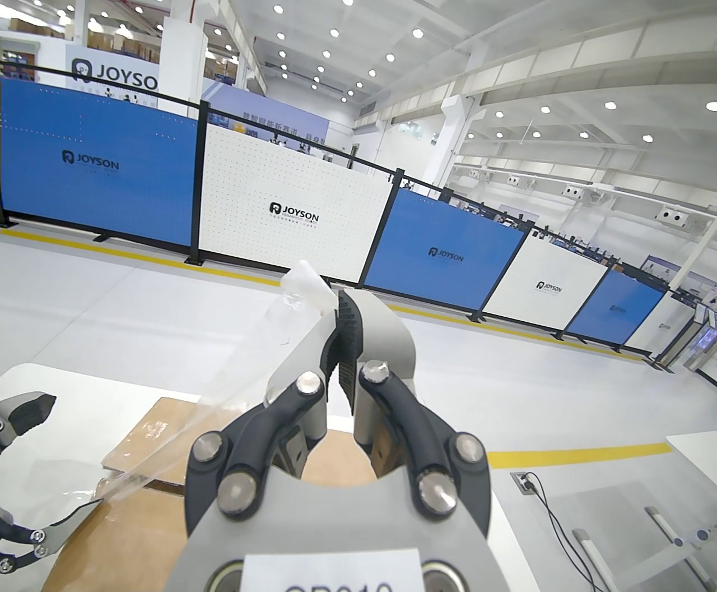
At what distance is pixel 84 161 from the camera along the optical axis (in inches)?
68.32

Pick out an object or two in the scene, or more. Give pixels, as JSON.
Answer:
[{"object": "clear tape strip", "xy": [305, 282]}]

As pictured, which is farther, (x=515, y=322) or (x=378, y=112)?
(x=378, y=112)

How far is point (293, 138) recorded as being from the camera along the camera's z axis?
1.95 metres

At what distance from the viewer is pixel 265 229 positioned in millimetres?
2170

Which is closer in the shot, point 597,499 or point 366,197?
point 597,499

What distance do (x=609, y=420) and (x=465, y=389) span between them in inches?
53.55

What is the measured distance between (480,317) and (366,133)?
8780 millimetres

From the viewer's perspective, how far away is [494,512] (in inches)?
21.39

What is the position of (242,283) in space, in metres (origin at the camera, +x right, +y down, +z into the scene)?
(-0.846, -0.144, 2.126)

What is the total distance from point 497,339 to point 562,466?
1.36 meters

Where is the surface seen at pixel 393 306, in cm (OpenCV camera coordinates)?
(41.4, 5.1, 262.2)

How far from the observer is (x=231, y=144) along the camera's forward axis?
1.85m

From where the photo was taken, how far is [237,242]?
7.172 feet

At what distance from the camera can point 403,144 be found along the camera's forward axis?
851.0cm

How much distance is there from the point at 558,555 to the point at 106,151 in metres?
3.38

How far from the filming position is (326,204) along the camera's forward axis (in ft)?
7.04
